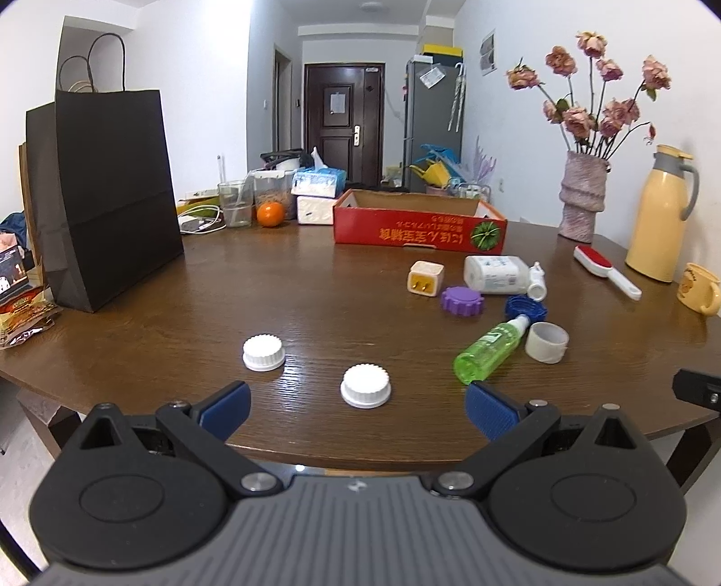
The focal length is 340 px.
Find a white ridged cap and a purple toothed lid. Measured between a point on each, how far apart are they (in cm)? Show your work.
White ridged cap: pixel (366, 383), depth ≈ 26.7 cm
Purple toothed lid: pixel (464, 302), depth ≈ 39.7 cm
Gap across the image ≈ 13.8 cm
Depth gap = 39.7 - 26.7 = 13.0 cm
Distance = √(gap across the image² + depth gap²) = √(13.8² + 13.0²) = 19.0 cm
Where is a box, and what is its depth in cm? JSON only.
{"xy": [439, 222], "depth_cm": 59.4}
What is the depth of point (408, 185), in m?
3.29
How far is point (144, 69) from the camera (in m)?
2.23
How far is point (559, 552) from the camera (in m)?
0.04
